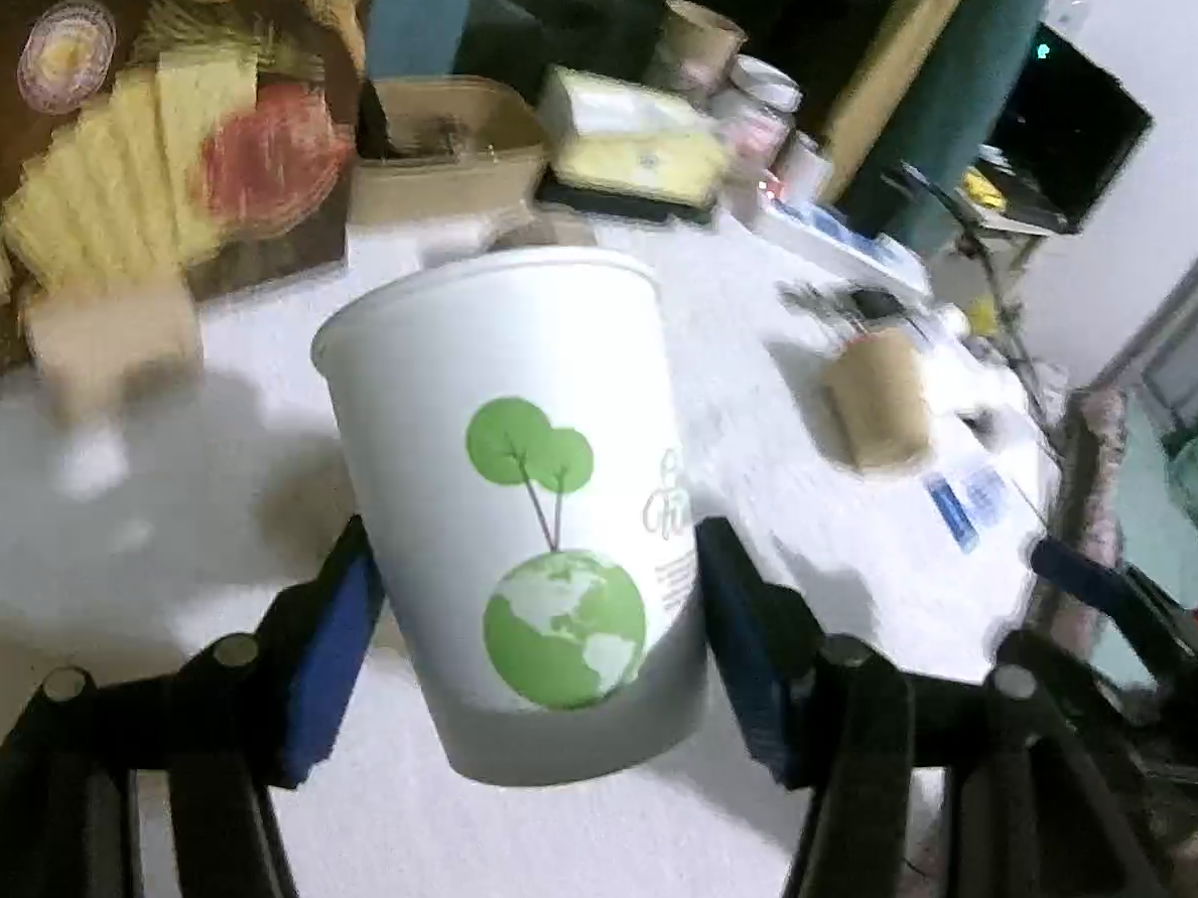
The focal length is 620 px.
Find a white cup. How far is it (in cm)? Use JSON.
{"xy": [500, 393], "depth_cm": 8.5}
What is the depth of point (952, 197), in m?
0.918
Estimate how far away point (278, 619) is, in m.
0.083
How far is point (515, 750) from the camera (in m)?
0.087
